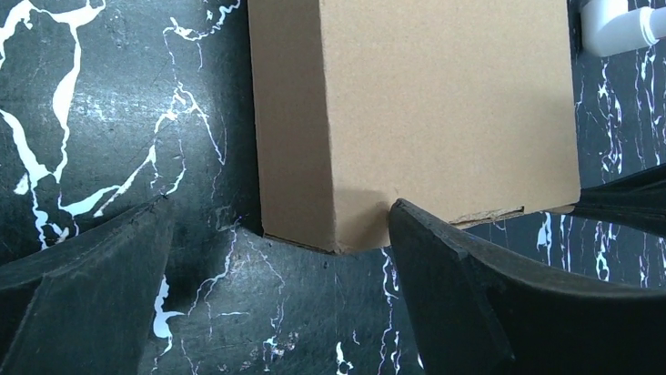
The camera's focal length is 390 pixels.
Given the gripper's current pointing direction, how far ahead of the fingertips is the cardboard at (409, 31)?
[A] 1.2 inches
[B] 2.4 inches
B
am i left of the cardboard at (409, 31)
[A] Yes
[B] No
A
